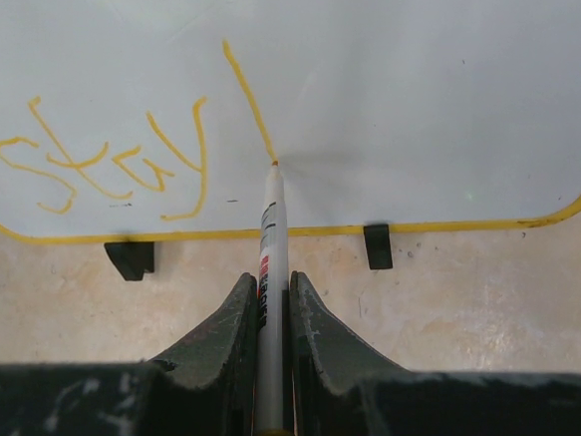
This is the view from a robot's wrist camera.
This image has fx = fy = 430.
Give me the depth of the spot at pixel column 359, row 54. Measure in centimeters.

18.2 cm.

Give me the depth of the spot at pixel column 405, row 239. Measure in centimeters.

25.8 cm.

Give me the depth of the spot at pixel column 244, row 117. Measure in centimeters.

20.6 cm.

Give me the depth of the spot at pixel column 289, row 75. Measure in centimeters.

19.1 cm.

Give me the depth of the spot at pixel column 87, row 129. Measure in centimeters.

21.6 cm.

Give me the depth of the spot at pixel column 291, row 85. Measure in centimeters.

19.3 cm.

